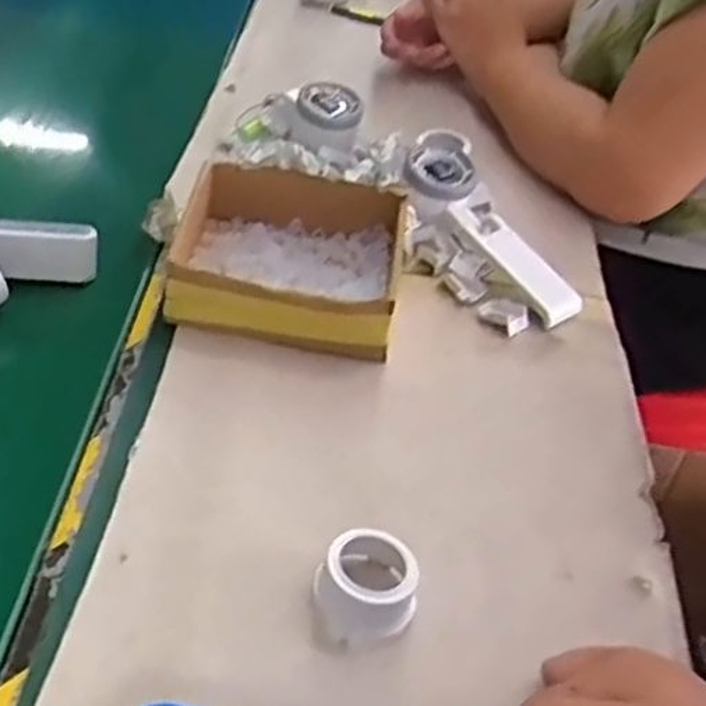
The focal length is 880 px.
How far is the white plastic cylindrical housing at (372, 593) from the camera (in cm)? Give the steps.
Edges: (365, 527), (365, 646)
True size ≈ 6.2 cm
Size in the image = 646 - 527 = 119 px
Depth = focal length * true size / size in the image = 880 * 6.2 / 119 = 45.8 cm
